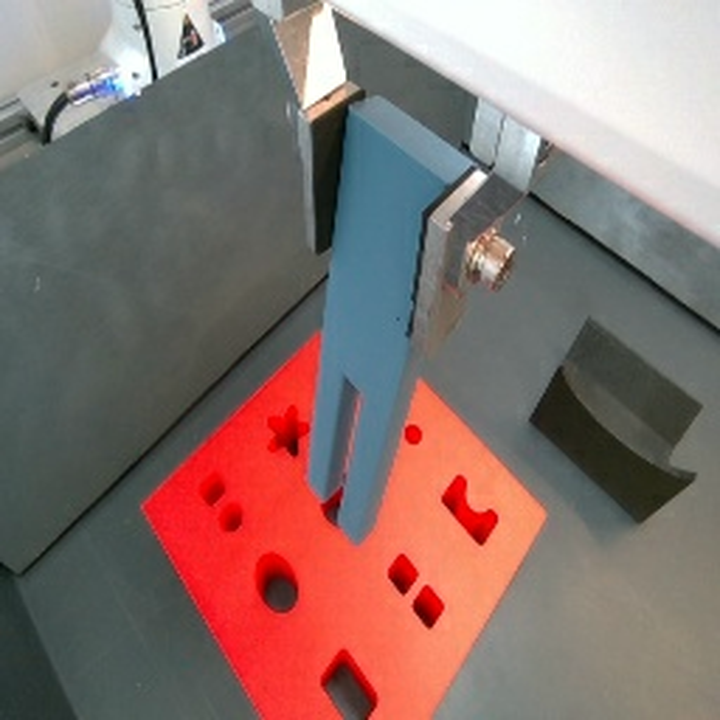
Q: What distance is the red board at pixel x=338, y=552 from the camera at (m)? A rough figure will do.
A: 0.33 metres.
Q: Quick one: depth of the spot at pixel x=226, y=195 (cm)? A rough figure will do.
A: 44 centimetres.
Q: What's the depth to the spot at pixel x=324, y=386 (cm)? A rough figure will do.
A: 19 centimetres.
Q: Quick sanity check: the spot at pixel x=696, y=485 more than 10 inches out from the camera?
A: Yes.
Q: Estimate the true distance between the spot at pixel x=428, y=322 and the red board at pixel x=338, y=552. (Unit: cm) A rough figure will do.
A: 24 centimetres.
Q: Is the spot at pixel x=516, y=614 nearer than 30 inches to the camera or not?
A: Yes.
